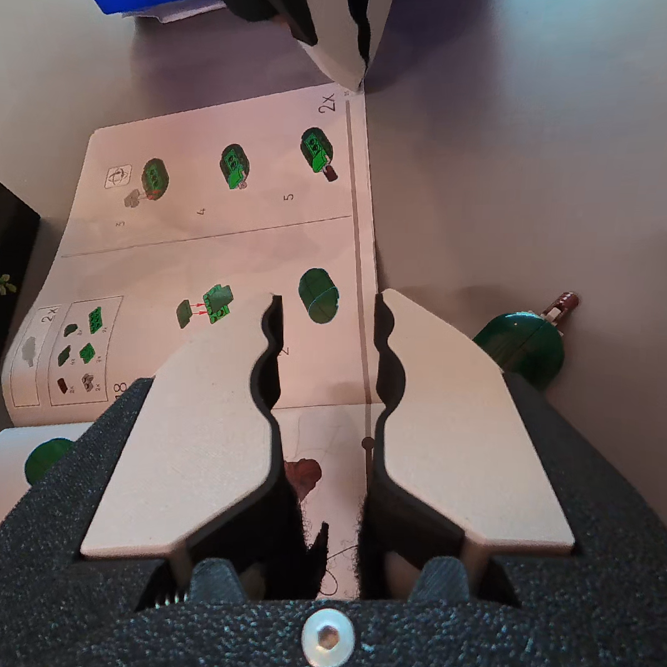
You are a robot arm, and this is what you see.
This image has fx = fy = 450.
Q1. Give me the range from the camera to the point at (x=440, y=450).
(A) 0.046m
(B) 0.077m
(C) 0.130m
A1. (B)

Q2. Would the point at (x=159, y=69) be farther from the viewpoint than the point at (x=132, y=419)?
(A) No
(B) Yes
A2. (B)

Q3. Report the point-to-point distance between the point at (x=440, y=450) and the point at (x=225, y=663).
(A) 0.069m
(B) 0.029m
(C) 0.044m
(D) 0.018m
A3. (C)

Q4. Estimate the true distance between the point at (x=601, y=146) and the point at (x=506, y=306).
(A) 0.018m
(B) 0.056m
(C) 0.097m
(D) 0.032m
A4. (C)

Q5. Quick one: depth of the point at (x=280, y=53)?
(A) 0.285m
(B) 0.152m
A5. (A)

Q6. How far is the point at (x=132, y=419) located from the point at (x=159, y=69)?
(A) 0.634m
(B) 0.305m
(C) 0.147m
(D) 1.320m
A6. (B)

